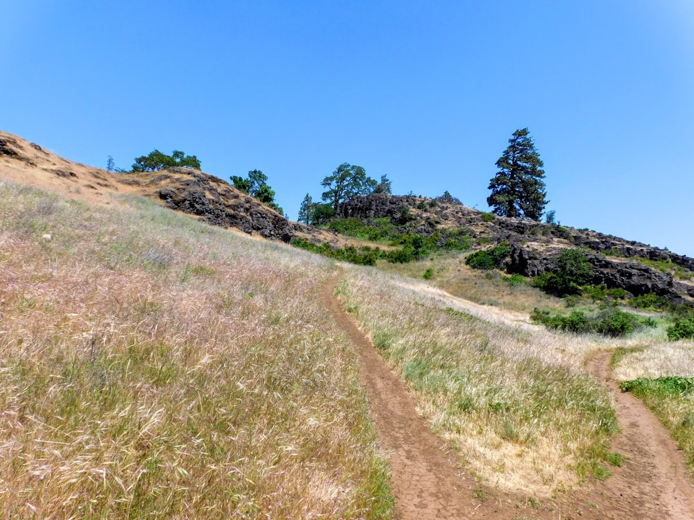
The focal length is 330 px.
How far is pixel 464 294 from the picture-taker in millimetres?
34656

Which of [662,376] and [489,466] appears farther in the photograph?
[662,376]

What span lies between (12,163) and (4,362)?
1128 inches

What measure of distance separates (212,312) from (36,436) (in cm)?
300

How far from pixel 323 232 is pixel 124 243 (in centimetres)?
4665

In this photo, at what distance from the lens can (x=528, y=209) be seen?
6919 cm

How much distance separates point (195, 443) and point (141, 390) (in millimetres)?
792

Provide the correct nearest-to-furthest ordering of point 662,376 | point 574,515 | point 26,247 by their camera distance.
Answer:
1. point 574,515
2. point 26,247
3. point 662,376

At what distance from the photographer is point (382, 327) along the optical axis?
8.91 meters

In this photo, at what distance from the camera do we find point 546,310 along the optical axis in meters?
28.8

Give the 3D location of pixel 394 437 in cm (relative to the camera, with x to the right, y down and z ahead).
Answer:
(67, 252, 463)

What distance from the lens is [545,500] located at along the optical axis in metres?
3.96

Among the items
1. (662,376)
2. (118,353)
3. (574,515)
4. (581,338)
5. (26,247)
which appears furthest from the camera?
(581,338)

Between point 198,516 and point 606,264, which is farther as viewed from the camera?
point 606,264

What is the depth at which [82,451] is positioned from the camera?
2043mm

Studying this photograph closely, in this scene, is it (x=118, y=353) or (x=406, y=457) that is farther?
(x=406, y=457)

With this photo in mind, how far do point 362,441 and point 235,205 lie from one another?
32.0 meters

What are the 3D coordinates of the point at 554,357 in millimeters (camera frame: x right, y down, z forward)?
(6313, 2971, 9953)

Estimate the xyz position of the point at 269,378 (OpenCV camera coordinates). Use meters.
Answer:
(-0.93, 1.43, 3.93)

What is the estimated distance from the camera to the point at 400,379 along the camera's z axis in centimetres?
651

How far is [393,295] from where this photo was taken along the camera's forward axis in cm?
1474

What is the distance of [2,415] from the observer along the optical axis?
209 centimetres

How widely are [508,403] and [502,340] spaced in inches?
208
